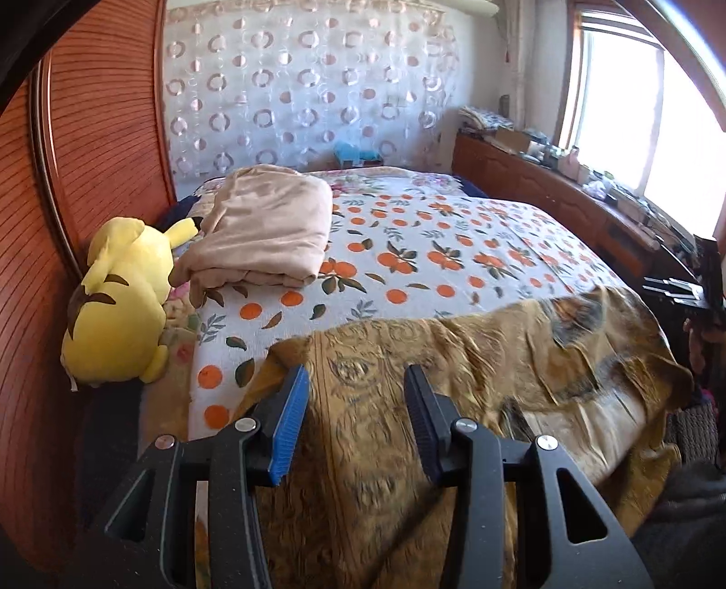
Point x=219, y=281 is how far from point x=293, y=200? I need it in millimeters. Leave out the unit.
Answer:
127
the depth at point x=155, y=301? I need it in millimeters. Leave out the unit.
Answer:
452
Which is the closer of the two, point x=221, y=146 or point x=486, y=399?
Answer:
point x=486, y=399
